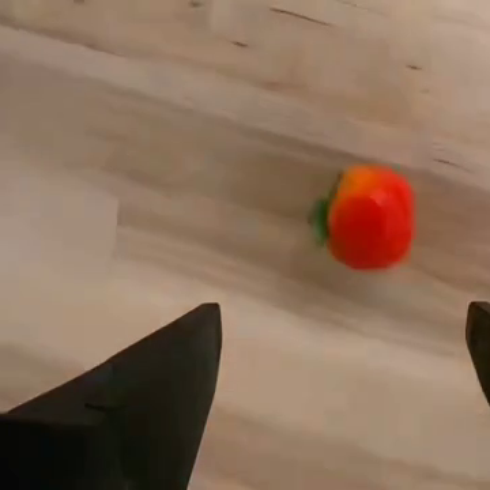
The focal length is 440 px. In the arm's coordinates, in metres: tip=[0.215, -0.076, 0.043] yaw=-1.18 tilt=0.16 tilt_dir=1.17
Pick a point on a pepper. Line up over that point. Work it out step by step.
Pepper: pixel (364, 215)
Going straight down, the gripper lands at: (356, 260)
Error right in the image ≈ 0.002 m
Error up in the image ≈ 0.022 m
Image right, in the arm's axes = (cos(yaw), sin(yaw)) = (cos(-1.18), sin(-1.18)) = (0.381, -0.925)
Image up, in the arm's axes = (-sin(yaw), cos(yaw)) = (0.925, 0.381)
Move = error right · image right + error up · image up = 0.002 · (0.381, -0.925) + 0.022 · (0.925, 0.381) = (0.021, 0.007) m
Goal = tip + move = (0.215, -0.076) + (0.021, 0.007) = (0.236, -0.069) m
Distance to move = √(0.021² + 0.007²) = 0.022 m
Lined up to begin with (within 0.02 m)? 0.022 ≥ 0.02, so no
